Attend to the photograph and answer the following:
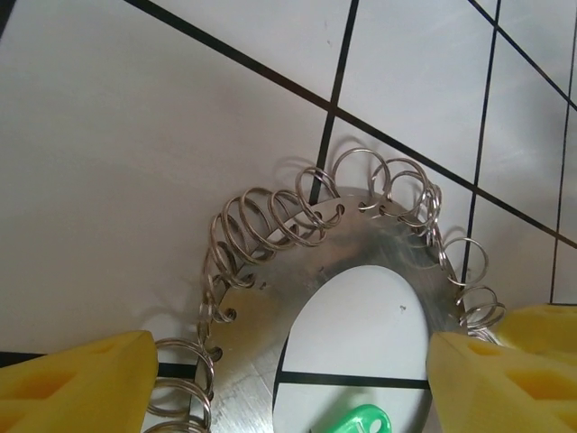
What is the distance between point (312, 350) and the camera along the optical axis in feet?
0.425

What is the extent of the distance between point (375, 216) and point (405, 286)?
0.035 meters

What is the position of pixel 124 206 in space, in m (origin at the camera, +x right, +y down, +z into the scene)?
(-0.045, -0.003, 0.098)

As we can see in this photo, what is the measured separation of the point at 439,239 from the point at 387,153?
0.051m

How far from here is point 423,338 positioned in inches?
6.39

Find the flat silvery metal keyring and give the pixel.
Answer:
(361, 239)

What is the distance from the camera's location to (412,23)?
165 mm

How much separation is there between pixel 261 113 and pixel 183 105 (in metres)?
0.027

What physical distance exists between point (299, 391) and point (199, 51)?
119mm

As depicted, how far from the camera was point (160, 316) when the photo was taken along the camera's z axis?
0.102m

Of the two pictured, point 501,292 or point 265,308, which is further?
point 501,292

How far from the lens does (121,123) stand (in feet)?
0.322

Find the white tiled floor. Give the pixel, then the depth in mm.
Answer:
(136, 134), 100 mm

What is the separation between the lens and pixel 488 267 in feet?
0.631

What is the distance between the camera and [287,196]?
126 millimetres

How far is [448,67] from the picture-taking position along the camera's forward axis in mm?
179

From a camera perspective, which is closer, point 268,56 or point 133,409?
point 133,409

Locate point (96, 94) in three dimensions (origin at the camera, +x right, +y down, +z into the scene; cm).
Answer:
(-5.1, -3.3, 9.5)

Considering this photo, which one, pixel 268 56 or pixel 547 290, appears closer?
pixel 268 56
